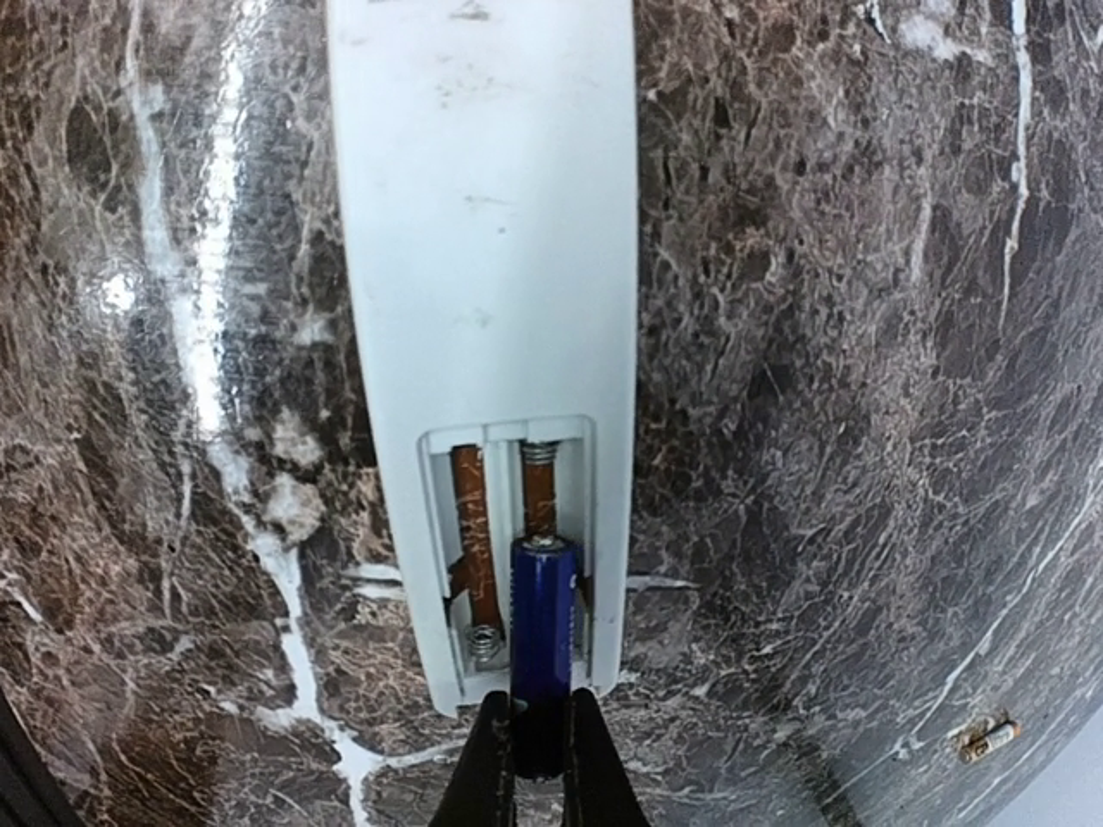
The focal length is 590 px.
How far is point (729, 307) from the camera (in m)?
0.097
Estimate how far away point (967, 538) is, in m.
0.139
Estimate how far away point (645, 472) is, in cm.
10.8
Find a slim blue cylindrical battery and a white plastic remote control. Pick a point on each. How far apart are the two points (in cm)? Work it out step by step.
Slim blue cylindrical battery: at (542, 624), depth ~ 8.4 cm
White plastic remote control: at (483, 224), depth ~ 6.4 cm
Offset across the image ~ 5.3 cm
Depth offset = 8.4 - 6.4 = 2.0 cm
Distance = sqrt(offset across the image**2 + depth offset**2) = sqrt(5.3**2 + 2.0**2) = 5.7 cm
